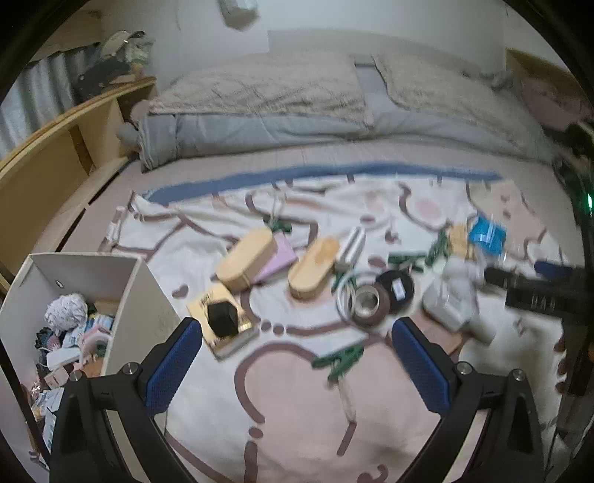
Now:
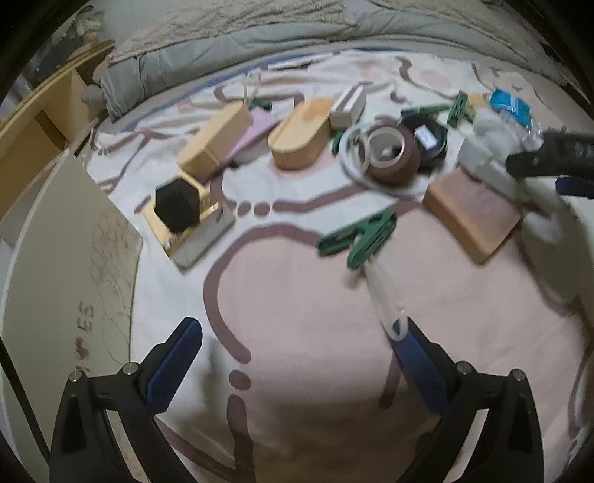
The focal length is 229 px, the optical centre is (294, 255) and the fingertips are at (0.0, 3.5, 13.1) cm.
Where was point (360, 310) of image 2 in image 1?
[332, 402]
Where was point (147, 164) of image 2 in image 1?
[183, 251]
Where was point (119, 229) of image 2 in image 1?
[168, 316]
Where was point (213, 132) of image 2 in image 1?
[248, 260]
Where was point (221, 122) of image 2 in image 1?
[254, 252]
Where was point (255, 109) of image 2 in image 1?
[279, 232]
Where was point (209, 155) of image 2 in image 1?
[243, 277]
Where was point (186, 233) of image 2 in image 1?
[228, 339]
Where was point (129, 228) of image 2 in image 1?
[174, 314]
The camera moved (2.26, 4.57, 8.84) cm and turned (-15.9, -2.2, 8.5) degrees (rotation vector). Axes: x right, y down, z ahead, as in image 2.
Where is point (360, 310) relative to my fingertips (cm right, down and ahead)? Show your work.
Match in image 1: (332, 402)
Lens distortion: too large to triangulate
Estimated depth: about 11.6 cm
Right of the camera: about 3.5 cm
Down from the camera: about 2.9 cm
Offset = (right, down, depth) - fingertips = (3.5, 2.9, 11.6) - (0.0, 3.5, 13.1) = (3.5, -0.6, -1.5) cm
Would the fingertips close on that exact spot? maybe
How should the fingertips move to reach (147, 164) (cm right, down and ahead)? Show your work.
Match in image 1: (183, 251)
Lens distortion: too large to triangulate
Estimated depth: about 23.2 cm
Right of the camera: about -18.9 cm
Down from the camera: about -11.6 cm
Offset = (right, down, depth) - fingertips = (-18.9, -11.6, 23.2) - (0.0, 3.5, 13.1) = (-18.9, -15.1, 10.1) cm
Would the fingertips close on that exact spot? no
